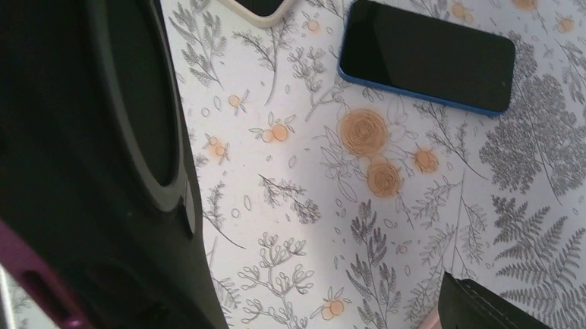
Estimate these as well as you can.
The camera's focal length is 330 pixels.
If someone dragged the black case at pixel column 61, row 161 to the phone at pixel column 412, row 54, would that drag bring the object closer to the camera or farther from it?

farther

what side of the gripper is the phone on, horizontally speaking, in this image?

right

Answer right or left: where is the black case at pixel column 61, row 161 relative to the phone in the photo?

left

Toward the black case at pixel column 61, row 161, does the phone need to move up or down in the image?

down

